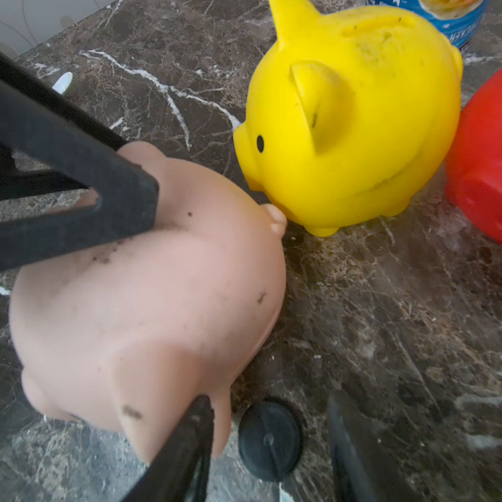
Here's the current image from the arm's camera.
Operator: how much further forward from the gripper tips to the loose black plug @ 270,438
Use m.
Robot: 0.029 m ahead.
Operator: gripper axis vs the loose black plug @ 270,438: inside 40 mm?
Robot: no
